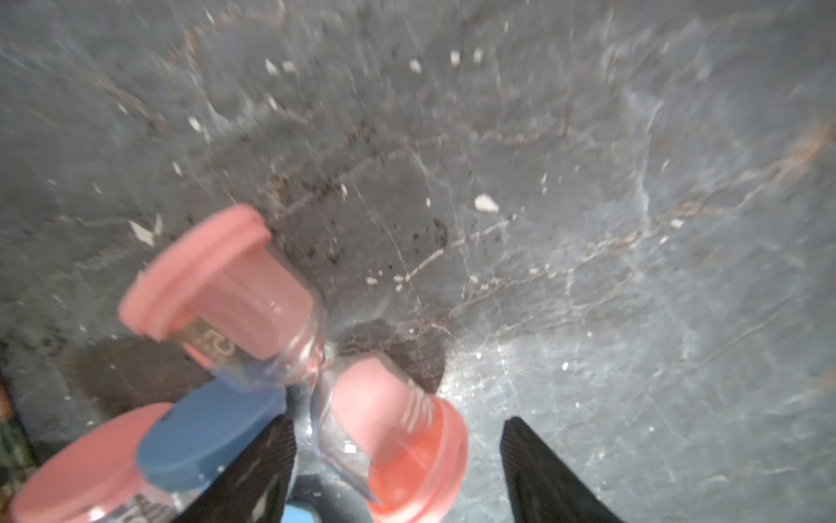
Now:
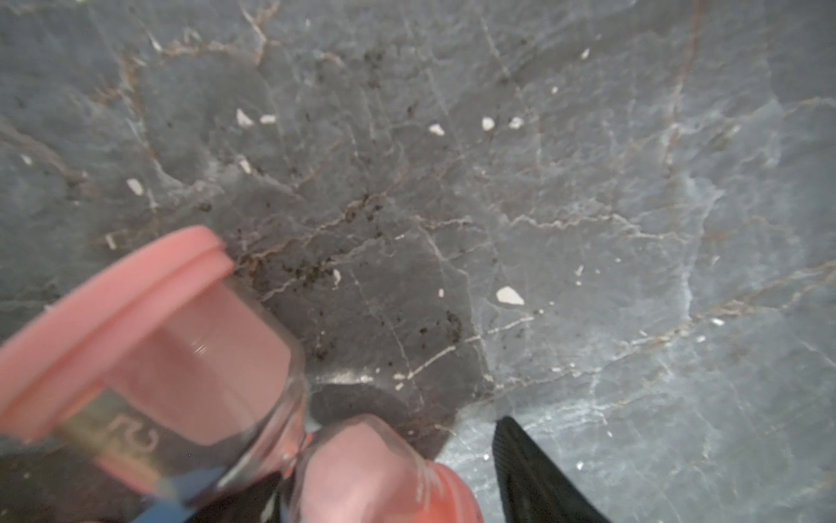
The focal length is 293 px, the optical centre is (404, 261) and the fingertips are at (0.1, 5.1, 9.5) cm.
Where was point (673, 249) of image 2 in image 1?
[625, 156]
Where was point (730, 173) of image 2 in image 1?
[667, 86]
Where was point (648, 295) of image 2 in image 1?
[608, 199]
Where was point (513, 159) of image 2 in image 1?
[477, 85]
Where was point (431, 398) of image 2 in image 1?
[426, 298]
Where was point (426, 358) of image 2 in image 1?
[420, 261]
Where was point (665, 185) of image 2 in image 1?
[610, 99]
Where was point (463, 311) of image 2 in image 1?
[447, 218]
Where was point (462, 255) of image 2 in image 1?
[443, 168]
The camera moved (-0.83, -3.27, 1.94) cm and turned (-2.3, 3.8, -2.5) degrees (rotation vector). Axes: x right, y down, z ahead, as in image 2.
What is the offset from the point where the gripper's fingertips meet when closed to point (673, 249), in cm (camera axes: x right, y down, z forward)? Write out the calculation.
In image 1: (625, 156)
Lens distortion: small, but non-square pixels can throw off triangulation
Depth by eye ≈ 8.9 cm
Right of the camera = (x − centre x) × depth / focal length = (673 − 404) × 8.9 / 293 = 8.2 cm
Down from the camera = (y − centre y) × depth / focal length = (249 − 261) × 8.9 / 293 = -0.4 cm
Offset = (right, down, depth) − fingertips = (8.2, -0.4, 8.9) − (0.1, 5.1, 9.5) = (8.1, -5.5, -0.6) cm
Between the fingers? no
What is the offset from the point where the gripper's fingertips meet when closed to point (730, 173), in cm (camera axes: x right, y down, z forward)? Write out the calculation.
In image 1: (667, 86)
Lens distortion: small
With the camera's turn undone = (667, 86) rotated by (2.3, -3.8, 2.5) degrees = (647, 91)
Parallax in x = 647 − 730 = -83 px
Pixels from centre = 647 − 404 = 243 px
Depth = (focal length × move right − pixels from centre × move ahead) / parallax = (293 × (-0.83) − 243 × 1.94) / (-83) = (-243.19 − 471.42) / (-83) = -714.61 / (-83) = 8.6 cm
Right of the camera ≈ 9.6 cm
Down from the camera ≈ -2.4 cm
Offset = (right, down, depth) − fingertips = (9.6, -2.4, 8.6) − (0.1, 5.1, 9.5) = (9.5, -7.5, -0.9) cm
Between the fingers? no
